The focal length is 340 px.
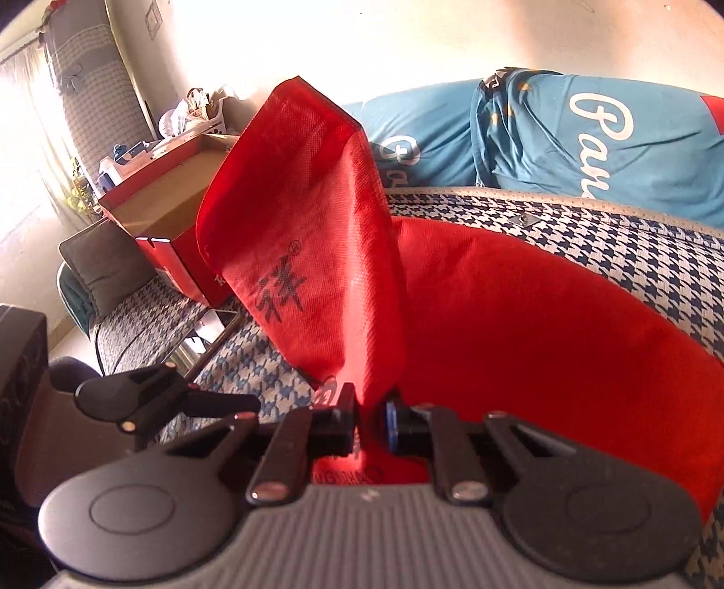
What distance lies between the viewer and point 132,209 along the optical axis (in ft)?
1.903

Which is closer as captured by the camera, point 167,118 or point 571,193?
point 571,193

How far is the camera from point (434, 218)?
1.414 ft

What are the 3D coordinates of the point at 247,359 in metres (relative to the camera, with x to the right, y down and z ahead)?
(-0.129, 0.047, 0.338)

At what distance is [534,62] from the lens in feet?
1.129

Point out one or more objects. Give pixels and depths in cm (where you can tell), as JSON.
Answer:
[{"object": "blue cushion", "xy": [588, 150], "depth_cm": 31.0}, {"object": "red shopping bag", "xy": [521, 308]}, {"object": "bed", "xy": [634, 254], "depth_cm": 25.7}]

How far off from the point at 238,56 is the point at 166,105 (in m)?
0.685

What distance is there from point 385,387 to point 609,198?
390 mm

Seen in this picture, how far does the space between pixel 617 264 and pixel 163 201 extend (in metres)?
0.767

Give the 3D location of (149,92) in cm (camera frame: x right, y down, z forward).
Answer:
(-106.6, -107.1, 109.7)

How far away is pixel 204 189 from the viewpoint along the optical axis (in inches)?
23.42

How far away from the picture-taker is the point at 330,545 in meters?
0.041

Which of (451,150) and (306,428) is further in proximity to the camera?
(451,150)

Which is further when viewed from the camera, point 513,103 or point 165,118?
point 165,118

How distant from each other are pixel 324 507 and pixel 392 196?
0.525 metres

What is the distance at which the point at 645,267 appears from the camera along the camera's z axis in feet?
0.785

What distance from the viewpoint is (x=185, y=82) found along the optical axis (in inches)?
35.21

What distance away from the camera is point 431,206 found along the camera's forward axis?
1.517ft
